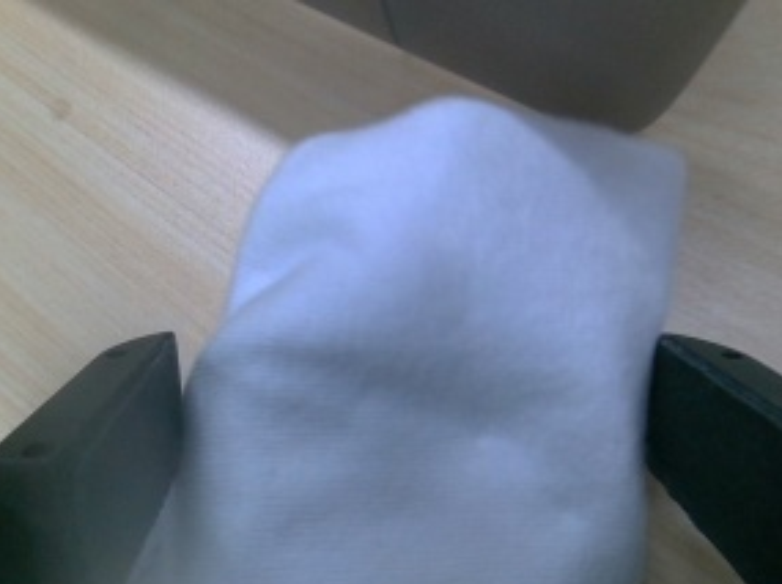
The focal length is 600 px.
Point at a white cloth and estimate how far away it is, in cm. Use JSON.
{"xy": [437, 412], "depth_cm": 9.4}
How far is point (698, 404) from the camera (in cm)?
7.9
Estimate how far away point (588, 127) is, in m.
0.099
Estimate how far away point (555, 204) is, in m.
0.096
